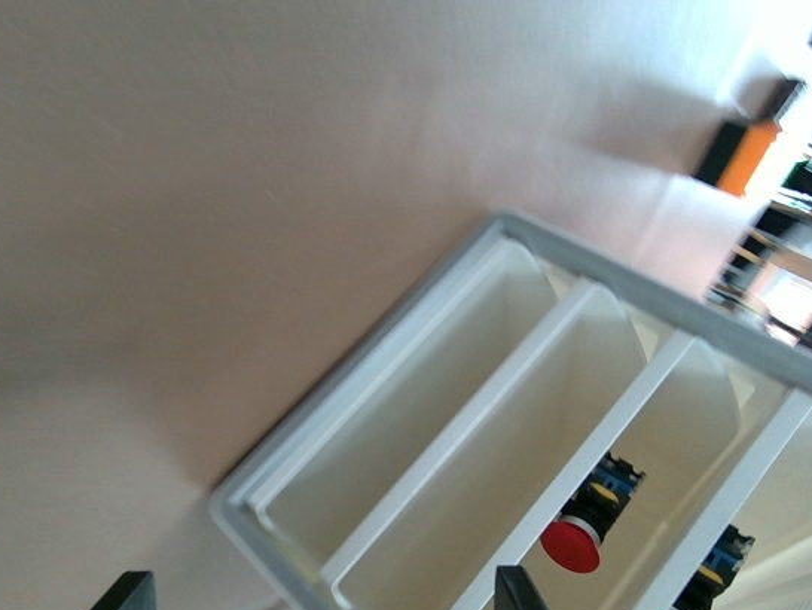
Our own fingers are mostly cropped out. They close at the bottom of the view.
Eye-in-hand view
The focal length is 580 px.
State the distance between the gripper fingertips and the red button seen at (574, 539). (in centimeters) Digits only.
23.9
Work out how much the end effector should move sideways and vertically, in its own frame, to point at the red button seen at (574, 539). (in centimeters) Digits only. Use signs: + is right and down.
(13.9, 6.2)
